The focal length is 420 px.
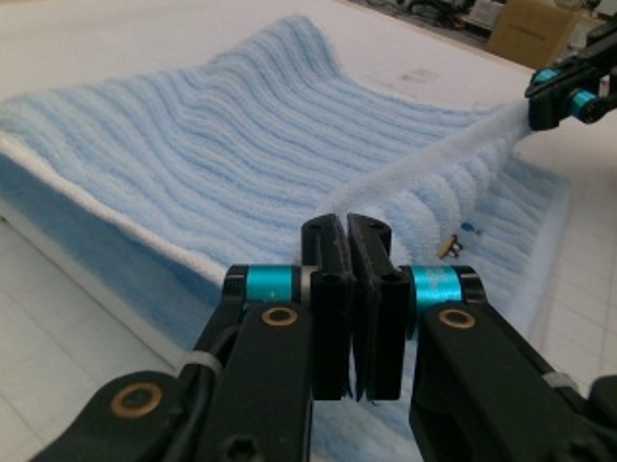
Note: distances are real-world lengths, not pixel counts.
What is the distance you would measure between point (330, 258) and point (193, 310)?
0.070m

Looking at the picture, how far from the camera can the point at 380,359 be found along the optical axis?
0.081 m

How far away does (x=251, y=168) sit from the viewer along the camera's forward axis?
21.7cm

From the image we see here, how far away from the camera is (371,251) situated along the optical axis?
3.59 inches

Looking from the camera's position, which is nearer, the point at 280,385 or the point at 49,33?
the point at 280,385

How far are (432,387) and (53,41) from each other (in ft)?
1.179

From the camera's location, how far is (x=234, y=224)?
0.614 feet

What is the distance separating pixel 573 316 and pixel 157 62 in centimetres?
31.3

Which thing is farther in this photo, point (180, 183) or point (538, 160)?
point (538, 160)

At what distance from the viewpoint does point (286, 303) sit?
75mm

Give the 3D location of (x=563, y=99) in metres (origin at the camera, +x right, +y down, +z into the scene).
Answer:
(0.150, -0.078, 0.248)

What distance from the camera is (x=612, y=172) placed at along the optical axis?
321 millimetres

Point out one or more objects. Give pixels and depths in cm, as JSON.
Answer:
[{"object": "blue-striped terry towel", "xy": [211, 135], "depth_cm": 22.3}]

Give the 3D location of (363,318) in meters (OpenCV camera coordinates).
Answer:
(0.011, 0.018, 0.084)

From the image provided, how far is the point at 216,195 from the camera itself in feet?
0.647

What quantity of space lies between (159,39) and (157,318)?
287 mm

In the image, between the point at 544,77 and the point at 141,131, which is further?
the point at 544,77

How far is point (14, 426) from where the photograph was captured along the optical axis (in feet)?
0.386
